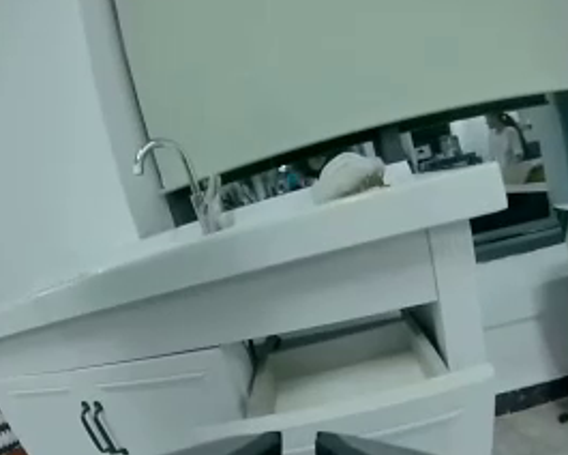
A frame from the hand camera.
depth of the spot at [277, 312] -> The distance from the camera to the spot at [277, 312] is 39.6 cm.
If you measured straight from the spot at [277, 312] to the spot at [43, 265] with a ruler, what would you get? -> The distance of the spot at [277, 312] from the spot at [43, 265] is about 109.7 cm.
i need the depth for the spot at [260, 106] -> The spot at [260, 106] lies at roughly 103.5 cm from the camera.
